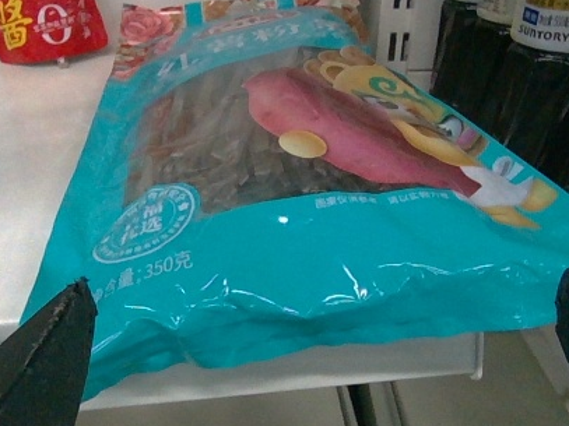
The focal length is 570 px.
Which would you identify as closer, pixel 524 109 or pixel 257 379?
pixel 257 379

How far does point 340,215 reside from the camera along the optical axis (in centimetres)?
19.7

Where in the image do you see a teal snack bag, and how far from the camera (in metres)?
(329, 194), 0.205 metres

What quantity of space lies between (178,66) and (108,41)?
0.157m

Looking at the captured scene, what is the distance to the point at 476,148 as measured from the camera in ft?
0.853

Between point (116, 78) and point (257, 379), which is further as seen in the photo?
point (116, 78)

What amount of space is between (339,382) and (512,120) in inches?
9.19

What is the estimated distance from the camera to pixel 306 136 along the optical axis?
235 mm

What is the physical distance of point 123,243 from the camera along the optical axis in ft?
0.683

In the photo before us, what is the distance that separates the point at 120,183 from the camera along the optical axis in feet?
0.817

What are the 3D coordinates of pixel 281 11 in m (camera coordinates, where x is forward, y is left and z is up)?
(0.409, 0.002, 0.149)

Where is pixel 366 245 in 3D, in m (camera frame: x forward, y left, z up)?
(0.188, -0.027, -0.011)

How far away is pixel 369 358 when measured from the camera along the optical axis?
0.211m

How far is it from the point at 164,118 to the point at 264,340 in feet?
0.507

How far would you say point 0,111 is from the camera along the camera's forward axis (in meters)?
0.376

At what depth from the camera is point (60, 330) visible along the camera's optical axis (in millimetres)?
84

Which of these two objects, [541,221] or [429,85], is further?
[429,85]

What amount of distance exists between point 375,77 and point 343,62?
0.78 inches
